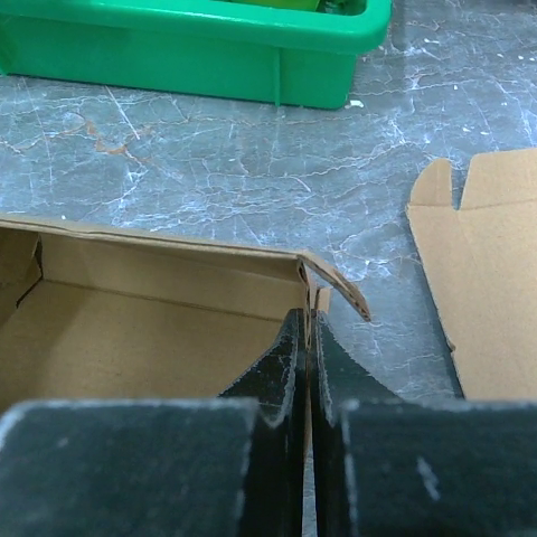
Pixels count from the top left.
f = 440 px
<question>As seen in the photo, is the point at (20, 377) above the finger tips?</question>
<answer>Nope</answer>
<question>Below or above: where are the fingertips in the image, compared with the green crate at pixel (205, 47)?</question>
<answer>Below</answer>
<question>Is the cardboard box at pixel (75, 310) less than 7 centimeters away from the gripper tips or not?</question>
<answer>Nope</answer>
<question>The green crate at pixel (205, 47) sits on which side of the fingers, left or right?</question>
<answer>Left</answer>
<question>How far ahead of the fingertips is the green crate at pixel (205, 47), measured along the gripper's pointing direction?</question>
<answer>Roughly 13.6 centimeters</answer>
